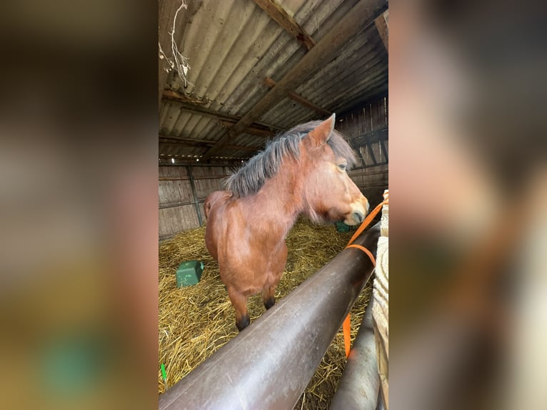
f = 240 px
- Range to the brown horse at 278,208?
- 118.1 cm
